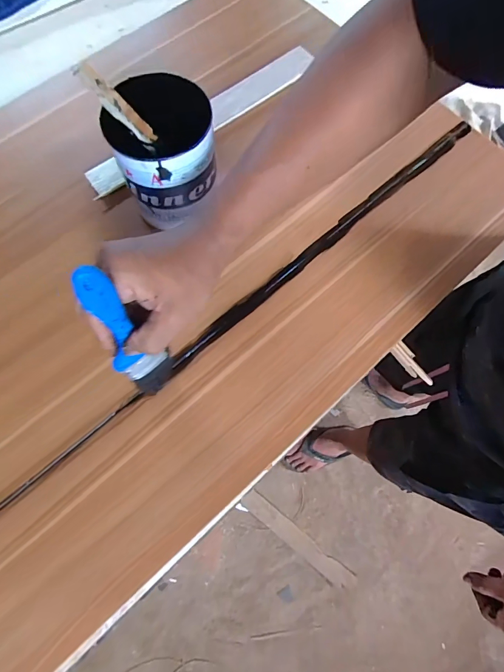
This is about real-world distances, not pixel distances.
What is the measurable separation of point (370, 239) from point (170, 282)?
0.996 ft

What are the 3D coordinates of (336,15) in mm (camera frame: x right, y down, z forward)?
(186, -707, 811)

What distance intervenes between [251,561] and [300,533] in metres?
0.191

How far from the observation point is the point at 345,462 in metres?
1.317

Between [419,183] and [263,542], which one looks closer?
[419,183]

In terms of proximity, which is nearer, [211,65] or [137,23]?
[211,65]

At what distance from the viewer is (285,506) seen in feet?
4.327

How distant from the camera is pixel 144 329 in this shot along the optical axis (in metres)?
0.291

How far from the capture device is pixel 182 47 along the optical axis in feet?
1.943

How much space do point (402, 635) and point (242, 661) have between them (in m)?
0.556

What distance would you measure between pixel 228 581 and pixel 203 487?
3.526 feet

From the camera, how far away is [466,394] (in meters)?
0.428

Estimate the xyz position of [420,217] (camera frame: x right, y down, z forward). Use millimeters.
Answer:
(225, -158, 491)

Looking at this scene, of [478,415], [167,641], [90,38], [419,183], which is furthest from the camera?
[167,641]

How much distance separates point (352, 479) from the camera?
4.295ft

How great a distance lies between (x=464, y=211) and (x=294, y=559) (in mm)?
1218

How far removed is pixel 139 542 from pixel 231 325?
0.246 meters

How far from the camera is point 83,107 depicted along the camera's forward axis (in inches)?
20.58

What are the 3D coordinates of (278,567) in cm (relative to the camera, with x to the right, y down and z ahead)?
(9.0, 79.0, 125.7)

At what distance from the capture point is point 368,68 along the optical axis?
268mm

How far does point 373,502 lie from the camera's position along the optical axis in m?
1.317

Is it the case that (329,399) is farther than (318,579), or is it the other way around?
(318,579)

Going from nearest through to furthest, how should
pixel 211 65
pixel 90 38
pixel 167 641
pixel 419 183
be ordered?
pixel 419 183 → pixel 211 65 → pixel 90 38 → pixel 167 641
